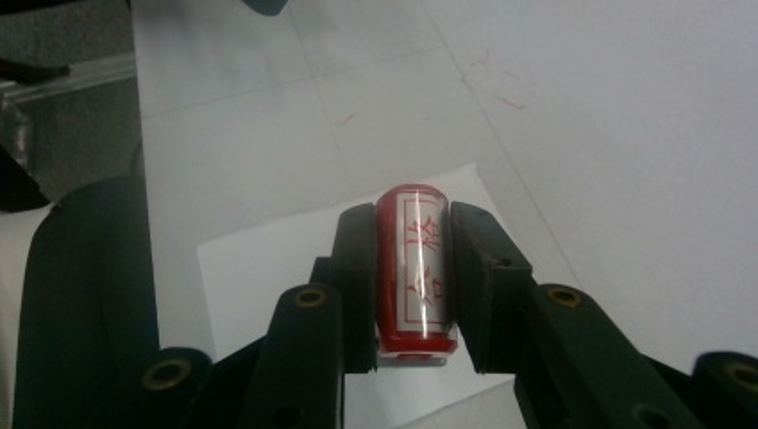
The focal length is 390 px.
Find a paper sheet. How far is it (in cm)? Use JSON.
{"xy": [256, 261], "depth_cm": 19.2}
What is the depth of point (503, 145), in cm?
22.6
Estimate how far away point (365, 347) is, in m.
0.076
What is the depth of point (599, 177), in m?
0.217
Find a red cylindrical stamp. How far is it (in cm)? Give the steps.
Position in the image: (413, 315)
Opposite edges: (408, 184), (418, 359)
Size in pixels = sqrt((418 - 408)^2 + (359 - 184)^2) = 175 px
True size ≈ 4.0 cm
Depth = focal length * true size / size in pixels = 390 * 4.0 / 175 = 8.9 cm
